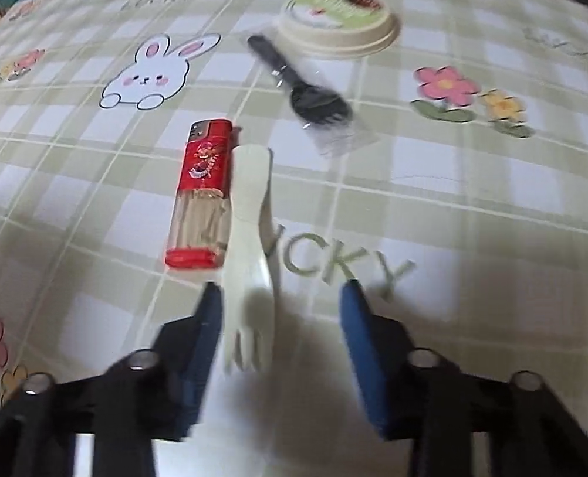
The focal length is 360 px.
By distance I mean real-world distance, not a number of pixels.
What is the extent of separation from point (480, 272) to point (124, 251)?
0.17 metres

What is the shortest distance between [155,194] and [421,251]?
0.437ft

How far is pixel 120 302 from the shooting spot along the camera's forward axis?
0.15 m

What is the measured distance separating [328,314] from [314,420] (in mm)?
43

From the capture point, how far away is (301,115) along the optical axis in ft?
0.63

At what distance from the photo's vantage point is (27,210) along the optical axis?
18.2 centimetres

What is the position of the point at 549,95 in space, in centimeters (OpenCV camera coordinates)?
(18.1, -9.4, 19.2)

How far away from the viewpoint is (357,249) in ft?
0.51

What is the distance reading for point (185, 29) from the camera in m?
0.26

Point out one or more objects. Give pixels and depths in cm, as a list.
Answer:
- white fork (248,238): 16.1 cm
- round lid (338,16): 21.5 cm
- tablecloth (487,238): 15.1 cm
- red toothpick box (203,197): 16.5 cm

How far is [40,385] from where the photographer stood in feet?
0.21

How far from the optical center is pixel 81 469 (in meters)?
0.11

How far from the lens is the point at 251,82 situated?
0.697 ft

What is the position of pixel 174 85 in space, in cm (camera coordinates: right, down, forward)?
(-8.1, -10.2, 21.9)

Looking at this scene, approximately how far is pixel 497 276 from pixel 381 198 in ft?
0.21

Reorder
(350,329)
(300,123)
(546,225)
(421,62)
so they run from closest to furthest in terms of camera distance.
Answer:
(350,329) < (546,225) < (300,123) < (421,62)

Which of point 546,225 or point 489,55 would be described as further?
point 489,55

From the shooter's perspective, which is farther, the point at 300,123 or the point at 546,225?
the point at 300,123
